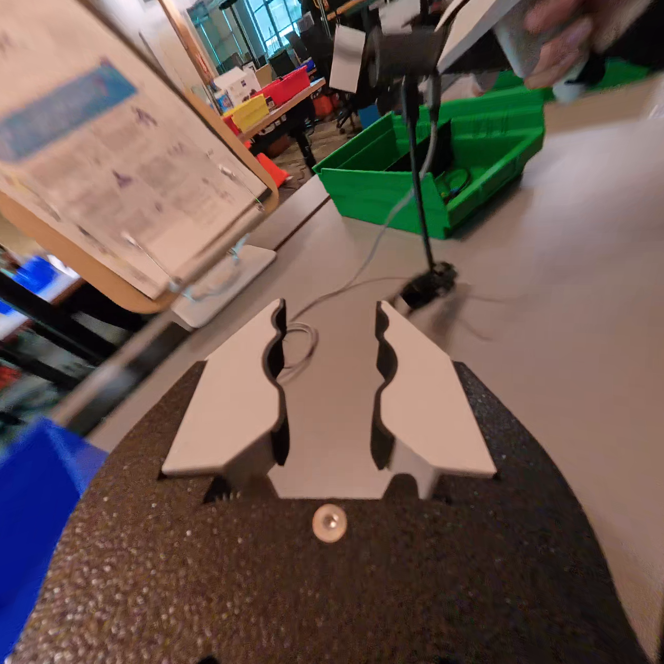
**If you measured from the camera, would point (x=54, y=548) or point (x=372, y=41) be closer?
(A) point (x=54, y=548)
(B) point (x=372, y=41)**
(B) point (x=372, y=41)

**I'd like to know the distance between point (x=589, y=70) and point (x=520, y=397).
(A) 49.6 inches
(B) 10.4 inches
(C) 22.8 inches**
(B) 10.4 inches

**Could you estimate how far point (x=604, y=106) is from the camera?
(A) 10.8 inches
(B) 51.2 inches
(C) 18.1 inches
(D) 30.5 inches**
(C) 18.1 inches

**Is point (x=3, y=219) at less than 100 inches from the camera?
(A) Yes
(B) No**
(A) Yes

**Report the depth value at point (x=520, y=397).
(A) 9.2 inches
(B) 4.2 inches**
(A) 9.2 inches

**For this image, determine the depth of point (x=3, y=84).
(A) 22.5 inches
(B) 35.8 inches
(C) 14.1 inches
(D) 8.9 inches**
(C) 14.1 inches

**point (x=589, y=70) further than 20 inches from cam
(A) No
(B) Yes**
(A) No

**For the log: distance between point (x=604, y=106) and point (x=3, y=84)?
(A) 19.1 inches
(B) 34.7 inches**
(B) 34.7 inches

